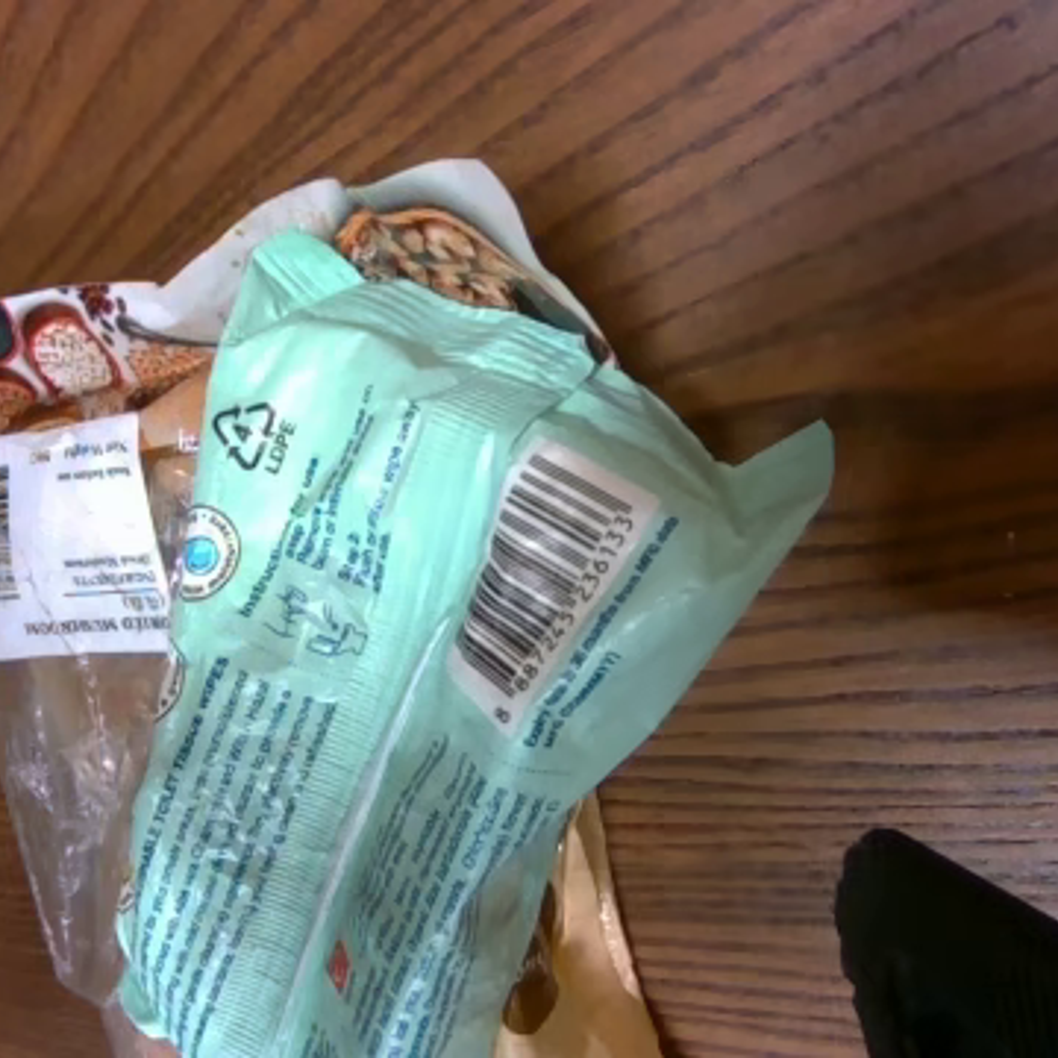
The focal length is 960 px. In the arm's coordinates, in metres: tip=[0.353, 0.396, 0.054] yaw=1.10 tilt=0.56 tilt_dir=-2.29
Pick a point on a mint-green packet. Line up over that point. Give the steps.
Mint-green packet: at (430, 648)
Going straight down, the gripper lands at: (470, 819)
Error right in the image ~ -0.012 m
Error up in the image ~ 0.013 m
Image right, in the arm's axes = (cos(yaw), sin(yaw)) = (cos(1.10), sin(1.10)) = (0.454, 0.891)
Image up, in the arm's axes = (-sin(yaw), cos(yaw)) = (-0.891, 0.454)
Move = error right * image right + error up * image up = -0.012 * (0.454, 0.891) + 0.013 * (-0.891, 0.454) = (-0.017, -0.005) m
New position = tip + move = (0.353, 0.396) + (-0.017, -0.005) = (0.336, 0.391) m
Distance to move = sqrt((-0.017)**2 + (-0.005)**2) = 0.018 m
Lined up already (within 0.02 m)? 0.018 < 0.02, so yes
